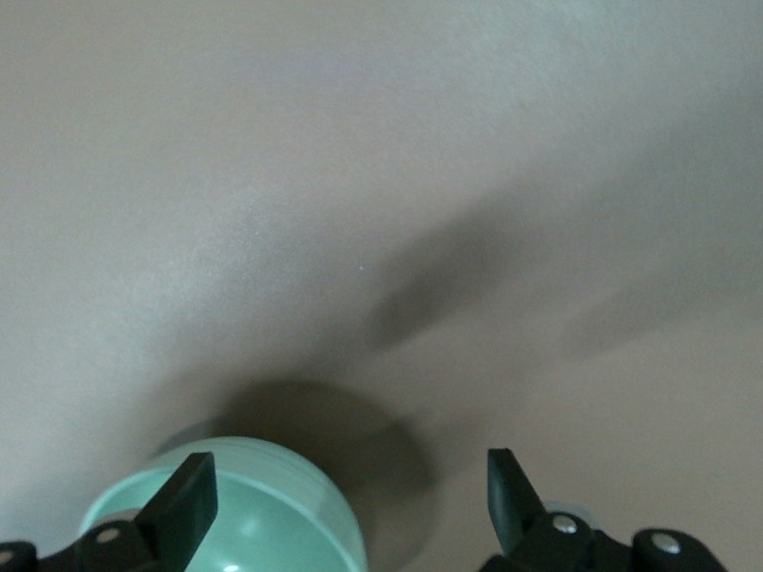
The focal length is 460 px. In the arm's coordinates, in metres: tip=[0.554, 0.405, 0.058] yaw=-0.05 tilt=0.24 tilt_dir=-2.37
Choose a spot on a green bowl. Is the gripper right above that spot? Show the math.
Green bowl: at (264, 539)
Where the gripper would land: (380, 378)
Offset right in the image ≈ -0.060 m
Offset up in the image ≈ -0.088 m
Image right, in the arm's axes = (cos(yaw), sin(yaw)) = (cos(-0.05), sin(-0.05)) = (0.999, -0.050)
Image up, in the arm's axes = (-sin(yaw), cos(yaw)) = (0.050, 0.999)
Move = offset right * image right + offset up * image up = -0.060 * (0.999, -0.050) + (-0.088) * (0.050, 0.999) = (-0.064, -0.085) m
Target = tip + move = (0.554, 0.405) + (-0.064, -0.085) = (0.490, 0.320) m
Distance to move = sqrt((-0.064)^2 + (-0.085)^2) = 0.106 m
Lined up (within 0.02 m)? 0.106 >= 0.02, so no
